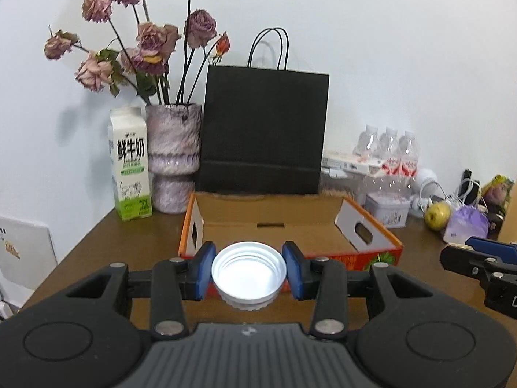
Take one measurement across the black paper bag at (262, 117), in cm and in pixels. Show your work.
Physical span ≈ 25.1 cm
Edge pixels: (204, 111), (324, 124)
Span in the image = sqrt((324 - 204)^2 + (124 - 111)^2) = 121 px
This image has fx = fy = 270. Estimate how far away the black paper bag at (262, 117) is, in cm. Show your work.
Distance from the camera = focal length * physical span / span in the image = 270 * 25.1 / 121 = 56.0 cm
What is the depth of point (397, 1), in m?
0.560
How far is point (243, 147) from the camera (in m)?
0.569
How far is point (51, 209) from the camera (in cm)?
72.7
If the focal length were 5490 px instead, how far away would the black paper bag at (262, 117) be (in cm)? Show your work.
Distance from the camera = focal length * physical span / span in the image = 5490 * 25.1 / 121 = 1138.8 cm
